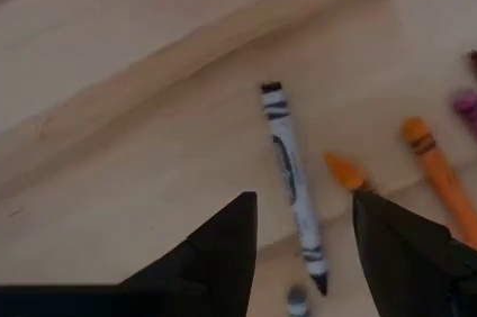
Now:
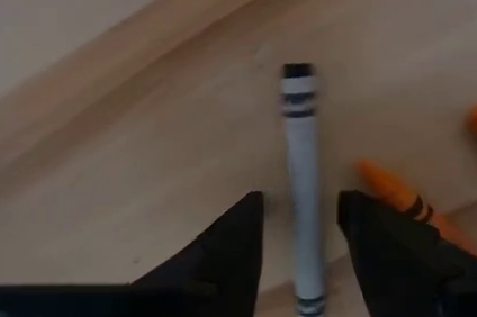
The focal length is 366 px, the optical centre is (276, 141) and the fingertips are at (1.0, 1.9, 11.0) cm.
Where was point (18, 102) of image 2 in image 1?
[80, 105]
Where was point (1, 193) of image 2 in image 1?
[59, 170]
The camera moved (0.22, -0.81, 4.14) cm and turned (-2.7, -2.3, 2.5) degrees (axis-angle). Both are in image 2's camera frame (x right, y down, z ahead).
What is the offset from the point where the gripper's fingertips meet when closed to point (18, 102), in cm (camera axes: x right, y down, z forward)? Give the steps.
Match in image 1: (80, 105)
Lens distortion: small
Without the rotation = (80, 105) rotated by (2.7, 2.3, -2.5) degrees = (96, 97)
Disparity in x = 96 - 18 = 78 px
Pixels from centre = 96 - 276 = -180 px
Depth = (focal length * move right - pixels from centre * move ahead) / disparity = (366 * 0.22 - (-180) * 4.14) / 78 = (80.52 - (-745.2)) / 78 = 825.72 / 78 = 10.6 cm
Right of the camera = (x - centre x) * depth / focal length = (18 - 276) * 10.6 / 366 = -7.5 cm
Down from the camera = (y - centre y) * depth / focal length = (102 - 141) * 10.6 / 366 = -1.1 cm
Offset = (right, down, depth) - fingertips = (-7.5, -1.1, 10.6) - (1.0, 1.9, 11.0) = (-8.5, -3.0, -0.4) cm
Between the fingers? no
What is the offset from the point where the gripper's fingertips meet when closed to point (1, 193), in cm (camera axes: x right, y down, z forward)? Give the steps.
Match in image 1: (59, 170)
Lens distortion: small
Without the rotation = (59, 170) rotated by (2.7, 2.3, -2.5) degrees = (80, 161)
Disparity in x = 80 - 1 = 79 px
Pixels from centre = 80 - 276 = -196 px
Depth = (focal length * move right - pixels from centre * move ahead) / disparity = (366 * 0.22 - (-196) * 4.14) / 79 = (80.52 - (-811.44)) / 79 = 891.96 / 79 = 11.3 cm
Right of the camera = (x - centre x) * depth / focal length = (1 - 276) * 11.3 / 366 = -8.5 cm
Down from the camera = (y - centre y) * depth / focal length = (193 - 141) * 11.3 / 366 = 1.6 cm
Offset = (right, down, depth) - fingertips = (-8.5, 1.6, 11.3) - (1.0, 1.9, 11.0) = (-9.5, -0.3, 0.3) cm
Between the fingers? no
